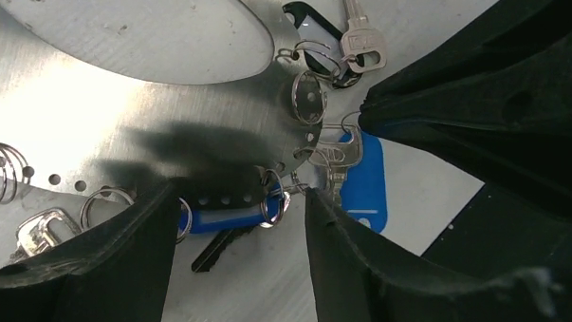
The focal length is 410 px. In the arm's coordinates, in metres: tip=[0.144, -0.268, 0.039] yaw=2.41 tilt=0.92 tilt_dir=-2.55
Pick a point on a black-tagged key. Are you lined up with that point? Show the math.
Black-tagged key: pixel (228, 236)
Where the gripper would land if lowered straight down: (224, 187)
Gap right in the picture ≈ 0.002 m
Gap up in the picture ≈ -0.021 m
Picture right, in the arm's axes = (cos(yaw), sin(yaw)) = (cos(2.41), sin(2.41)) = (-0.744, 0.668)
Picture up, in the arm's axes = (-sin(yaw), cos(yaw)) = (-0.668, -0.744)
Move = gap right × picture right + gap up × picture up = 0.002 × (-0.744, 0.668) + (-0.021) × (-0.668, -0.744) = (0.013, 0.017) m
New position = tip + move = (0.144, -0.268) + (0.013, 0.017) = (0.157, -0.251) m
Distance to move = √(0.013² + 0.017²) = 0.021 m
Lined up (within 0.02 m)? 0.021 ≥ 0.02, so no
